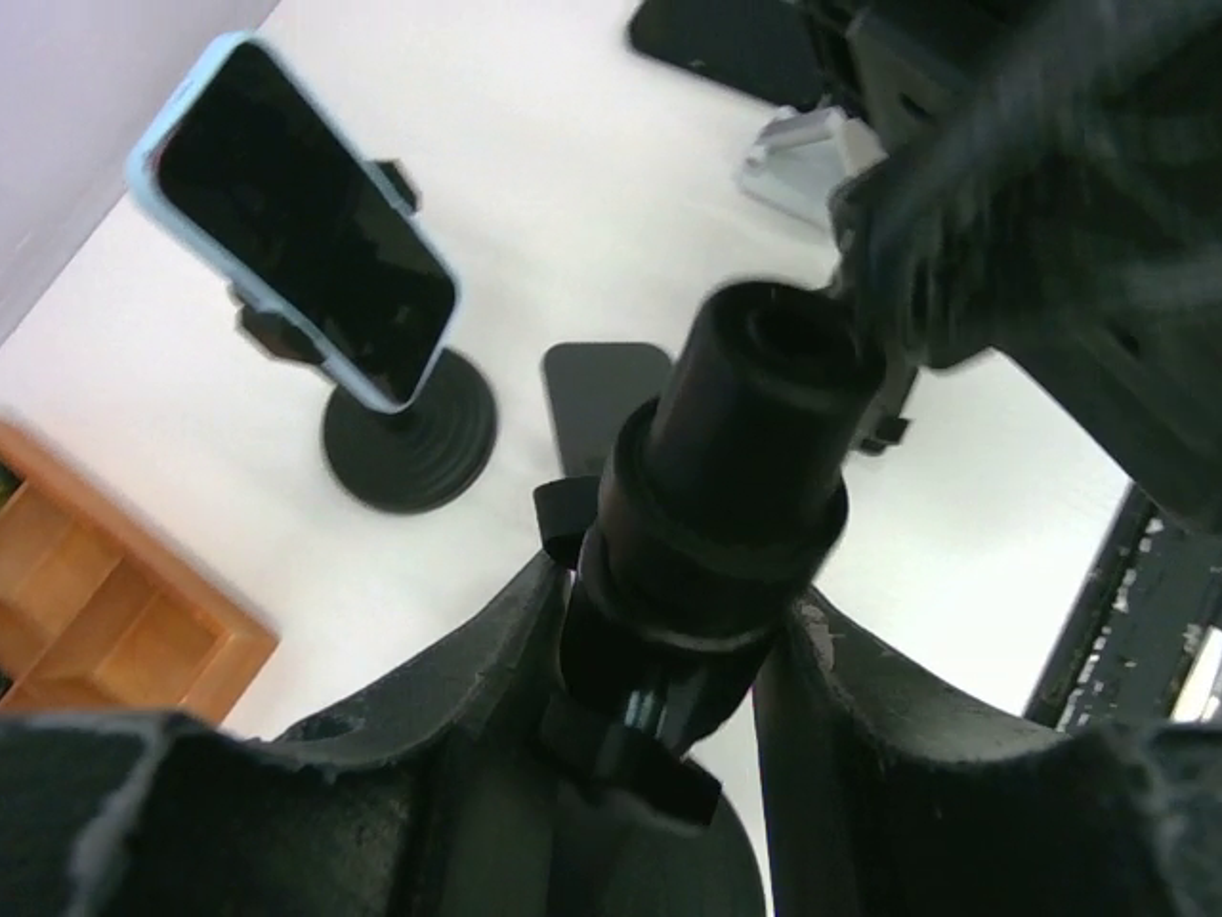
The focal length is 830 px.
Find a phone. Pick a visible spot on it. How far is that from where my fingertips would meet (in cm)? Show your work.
Where the fingertips would meet: pixel (658, 564), depth ≈ 14.9 cm
Phone: pixel (254, 182), depth ≈ 28.5 cm
Forward = object depth - fingertip depth = 28.5 - 14.9 = 13.6 cm
Right of the fingertips ≈ -14.2 cm
Down from the fingertips ≈ -11.5 cm
Straight-line distance = √(forward² + right² + down²) = √(13.6² + (-14.2)² + (-11.5)²) = 22.8 cm
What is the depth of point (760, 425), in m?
0.09
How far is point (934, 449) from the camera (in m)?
0.48
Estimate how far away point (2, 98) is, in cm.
52.4
